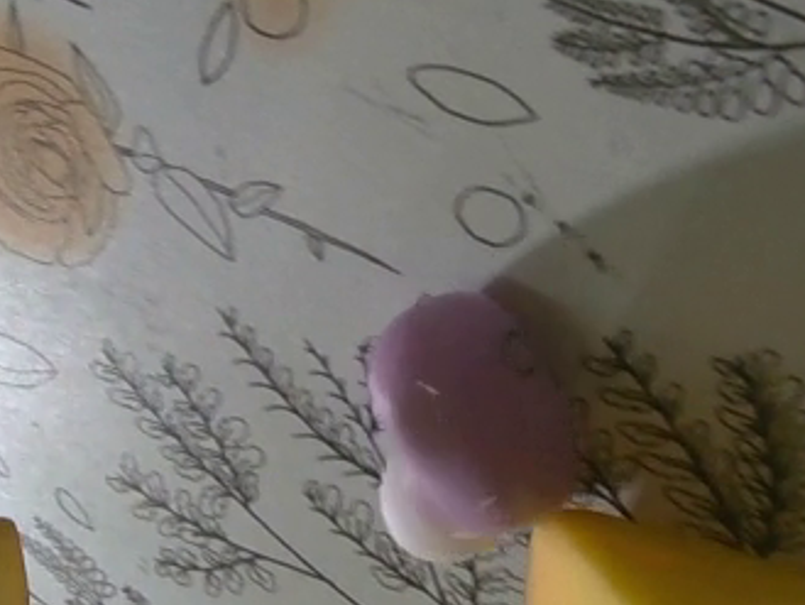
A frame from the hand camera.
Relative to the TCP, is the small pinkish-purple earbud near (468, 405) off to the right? Yes
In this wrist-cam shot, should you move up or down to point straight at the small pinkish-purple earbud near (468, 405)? Up
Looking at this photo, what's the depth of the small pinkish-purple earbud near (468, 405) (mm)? ~84 millimeters
